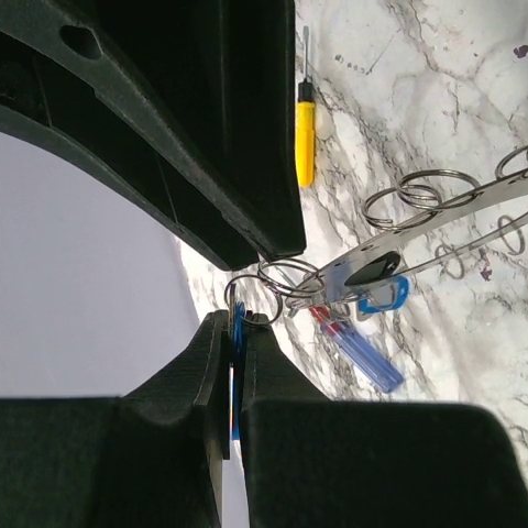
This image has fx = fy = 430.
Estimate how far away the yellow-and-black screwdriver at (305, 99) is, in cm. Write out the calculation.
Actual size ≈ 15.2 cm
Endpoints: (305, 26), (305, 186)
Size in pixels = 186 − 26 = 160 px
Depth = focal length × actual size / size in pixels = 430 × 15.2 / 160 = 40.9 cm
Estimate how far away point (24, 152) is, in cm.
64.6
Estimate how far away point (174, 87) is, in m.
0.12
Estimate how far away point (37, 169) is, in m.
0.65
